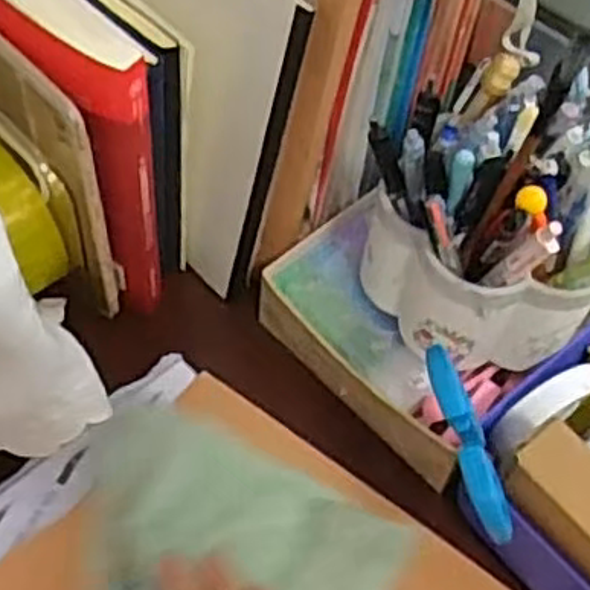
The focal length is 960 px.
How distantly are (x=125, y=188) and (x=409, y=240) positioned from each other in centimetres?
17.2

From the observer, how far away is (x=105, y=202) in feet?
1.932

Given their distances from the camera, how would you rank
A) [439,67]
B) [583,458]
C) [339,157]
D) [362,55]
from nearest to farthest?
1. [583,458]
2. [362,55]
3. [339,157]
4. [439,67]

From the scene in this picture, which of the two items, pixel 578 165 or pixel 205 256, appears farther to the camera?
pixel 205 256

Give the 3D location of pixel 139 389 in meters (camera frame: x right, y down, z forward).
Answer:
(-0.104, 0.063, 0.642)

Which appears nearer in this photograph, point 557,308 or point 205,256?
point 557,308

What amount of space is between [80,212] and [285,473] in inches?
8.03

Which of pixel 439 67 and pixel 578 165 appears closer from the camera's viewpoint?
pixel 578 165

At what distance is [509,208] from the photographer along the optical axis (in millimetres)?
516

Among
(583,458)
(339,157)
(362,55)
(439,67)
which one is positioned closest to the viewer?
(583,458)

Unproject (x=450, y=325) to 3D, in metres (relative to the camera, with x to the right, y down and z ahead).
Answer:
(0.092, 0.018, 0.573)

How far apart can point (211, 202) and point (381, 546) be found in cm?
25.8

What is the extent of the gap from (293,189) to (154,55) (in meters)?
0.141

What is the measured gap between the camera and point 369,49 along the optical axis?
22.38 inches

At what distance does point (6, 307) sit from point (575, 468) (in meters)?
0.316

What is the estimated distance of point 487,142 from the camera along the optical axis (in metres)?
0.538

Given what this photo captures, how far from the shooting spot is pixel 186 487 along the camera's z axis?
55.1cm

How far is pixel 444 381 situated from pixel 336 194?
22.8cm

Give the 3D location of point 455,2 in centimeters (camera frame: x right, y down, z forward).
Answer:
(11.1, -20.3, 66.8)

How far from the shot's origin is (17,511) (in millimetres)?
586

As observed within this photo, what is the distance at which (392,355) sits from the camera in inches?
24.32

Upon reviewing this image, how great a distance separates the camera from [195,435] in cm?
55.4

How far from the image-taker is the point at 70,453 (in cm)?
60.5
